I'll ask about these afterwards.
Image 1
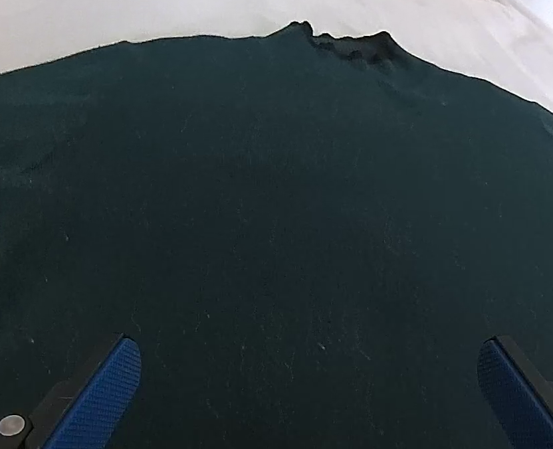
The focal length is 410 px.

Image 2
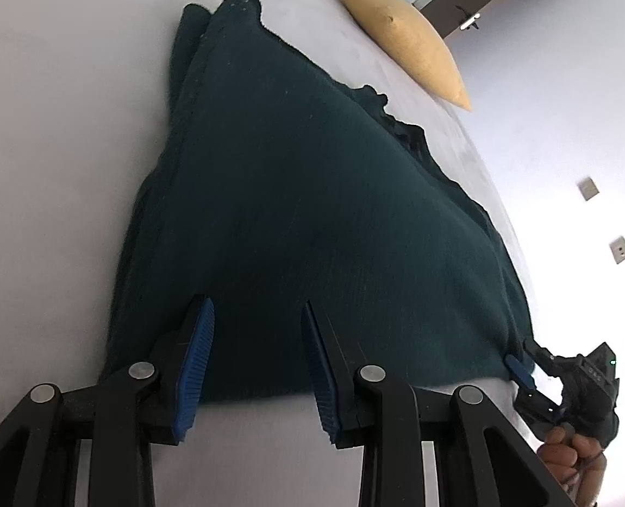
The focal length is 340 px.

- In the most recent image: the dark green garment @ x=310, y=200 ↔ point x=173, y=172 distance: 7.5 centimeters
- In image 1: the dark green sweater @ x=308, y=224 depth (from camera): 23.8 centimeters
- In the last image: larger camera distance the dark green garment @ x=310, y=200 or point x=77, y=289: The dark green garment @ x=310, y=200
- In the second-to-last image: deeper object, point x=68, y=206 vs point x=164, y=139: Point x=164, y=139
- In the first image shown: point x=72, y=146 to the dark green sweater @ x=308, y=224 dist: 16.0 centimeters
